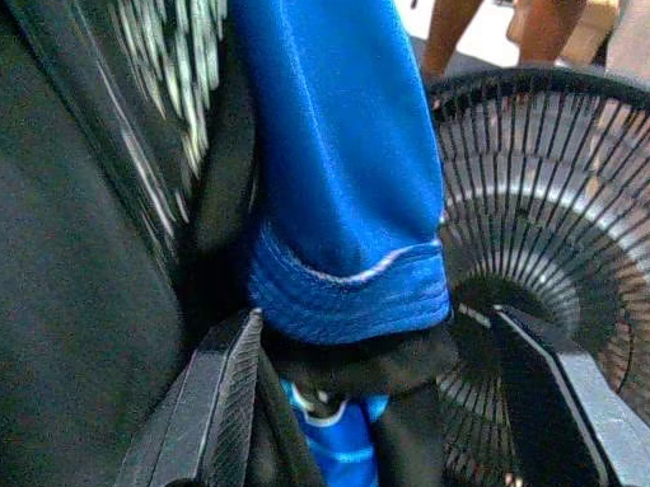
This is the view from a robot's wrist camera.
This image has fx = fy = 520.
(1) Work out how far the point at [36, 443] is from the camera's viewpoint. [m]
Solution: Looks like 0.077m.
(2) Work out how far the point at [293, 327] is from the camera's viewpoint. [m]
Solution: Looks like 0.124m.
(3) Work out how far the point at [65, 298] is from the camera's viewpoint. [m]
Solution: Looks like 0.079m.
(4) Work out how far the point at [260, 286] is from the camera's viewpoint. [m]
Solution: Looks like 0.120m.
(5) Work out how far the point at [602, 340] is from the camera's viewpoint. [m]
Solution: Looks like 0.315m.
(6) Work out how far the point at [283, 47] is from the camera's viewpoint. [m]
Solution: Looks like 0.101m.
